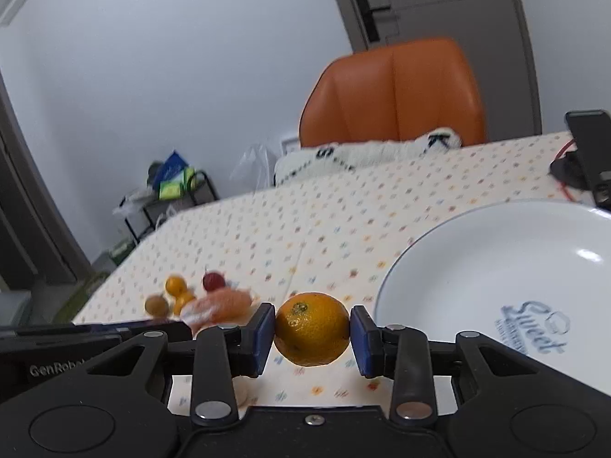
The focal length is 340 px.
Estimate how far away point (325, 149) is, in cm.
79.9
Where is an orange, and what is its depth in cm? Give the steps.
Pixel: (313, 329)
Edge pixels: (311, 292), (311, 366)
Size in pixels = 366 - 292 = 74 px
True size ≈ 3.0 cm
Depth = focal length · true size / size in pixels = 340 · 3.0 / 74 = 13.8 cm
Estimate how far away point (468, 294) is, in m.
0.225
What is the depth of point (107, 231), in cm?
242.6
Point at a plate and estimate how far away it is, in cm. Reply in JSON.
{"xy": [489, 257], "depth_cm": 23.8}
